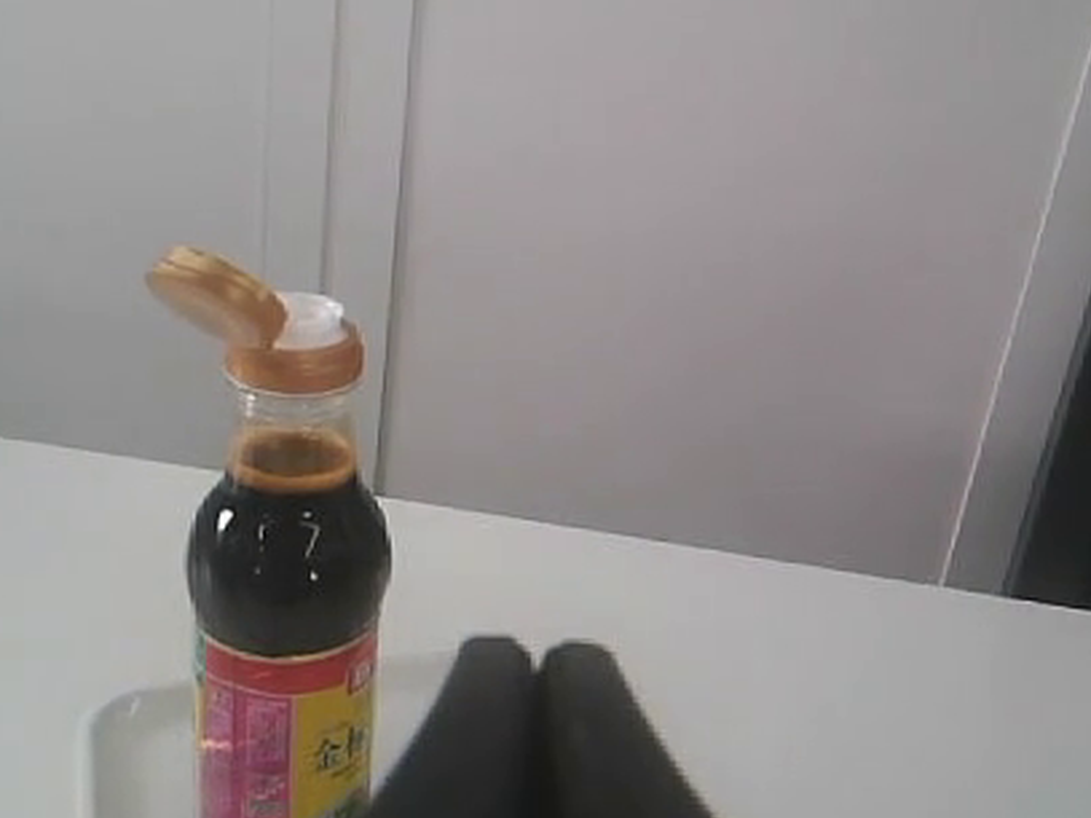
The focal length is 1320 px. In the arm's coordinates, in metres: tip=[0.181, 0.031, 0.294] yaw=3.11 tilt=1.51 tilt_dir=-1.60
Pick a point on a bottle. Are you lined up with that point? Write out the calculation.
Bottle: pixel (290, 690)
Going straight down, the gripper lands: below the image
Offset right in the image ≈ -0.062 m
Offset up in the image ≈ 0.240 m
Image right, in the arm's axes = (cos(yaw), sin(yaw)) = (cos(3.11), sin(3.11)) = (-1.000, 0.032)
Image up, in the arm's axes = (-sin(yaw), cos(yaw)) = (-0.032, -1.000)
Move = offset right · image right + offset up · image up = -0.062 · (-1.000, 0.032) + 0.240 · (-0.032, -1.000) = (0.054, -0.242) m
New position = tip + move = (0.181, 0.031) + (0.054, -0.242) = (0.235, -0.211) m
Distance to move = √(0.054² + (-0.242)²) = 0.248 m
Lined up (within 0.02 m)? 0.248 ≥ 0.02, so no
